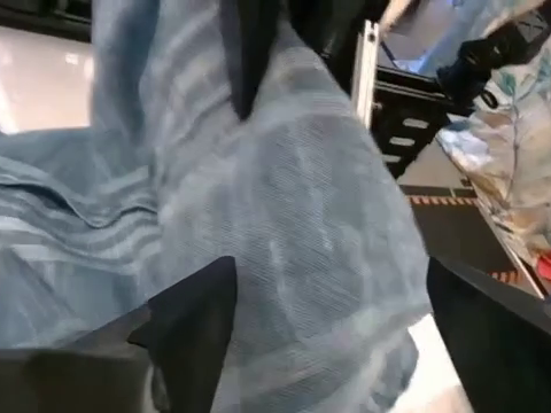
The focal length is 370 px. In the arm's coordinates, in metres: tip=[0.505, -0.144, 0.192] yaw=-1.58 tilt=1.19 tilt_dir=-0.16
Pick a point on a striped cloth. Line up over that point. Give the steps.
Striped cloth: pixel (82, 213)
Spot straight below the gripper: (319, 293)
Offset right in the picture ~ -0.120 m
Offset up in the picture ~ 0.123 m
Picture right, in the arm's axes = (cos(yaw), sin(yaw)) = (cos(-1.58), sin(-1.58)) = (-0.009, -1.000)
Picture up, in the arm's axes = (-sin(yaw), cos(yaw)) = (1.000, -0.009)
Move = offset right * picture right + offset up * picture up = -0.120 * (-0.009, -1.000) + 0.123 * (1.000, -0.009) = (0.124, 0.119) m
Goal = tip + move = (0.505, -0.144) + (0.124, 0.119) = (0.629, -0.025) m
Length of the move = sqrt(0.124**2 + 0.119**2) = 0.172 m
Lined up before the move (within 0.02 m)? 0.172 >= 0.02, so no
